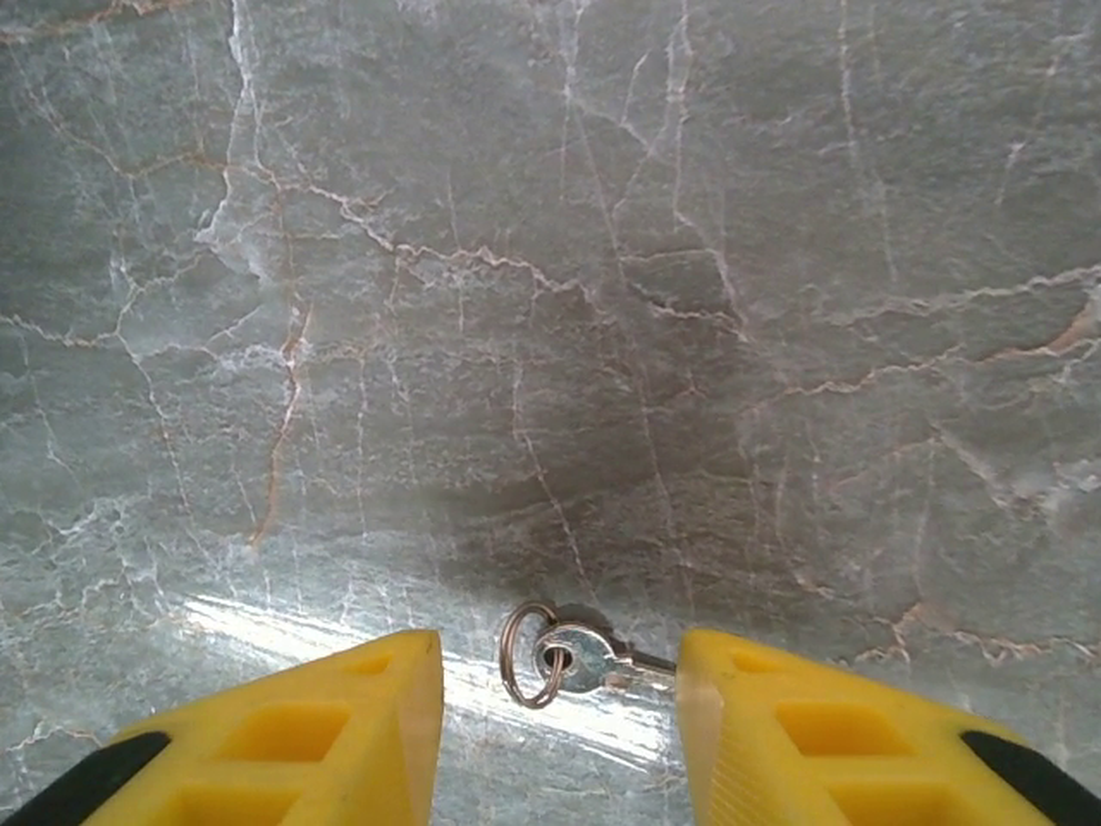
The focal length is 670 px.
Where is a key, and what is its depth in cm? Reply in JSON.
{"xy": [602, 661], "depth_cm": 11.4}
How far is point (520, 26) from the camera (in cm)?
10.2
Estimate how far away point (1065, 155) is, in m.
0.095
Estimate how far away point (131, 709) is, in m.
0.126
